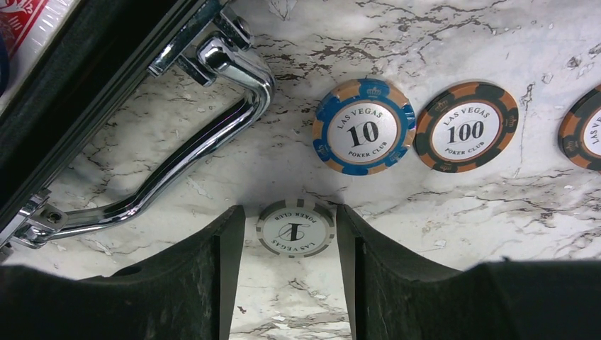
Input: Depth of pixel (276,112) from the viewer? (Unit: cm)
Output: 12.2
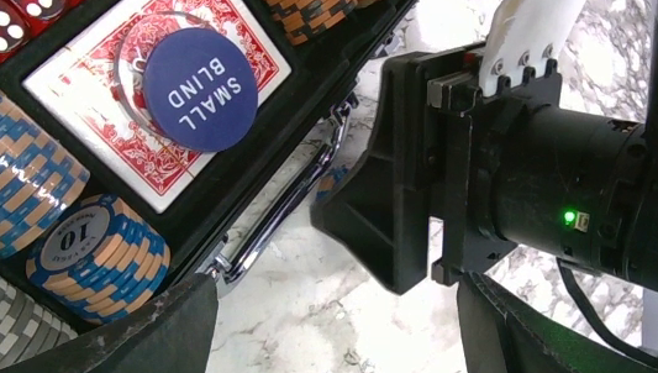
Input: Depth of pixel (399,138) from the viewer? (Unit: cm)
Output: 20.0
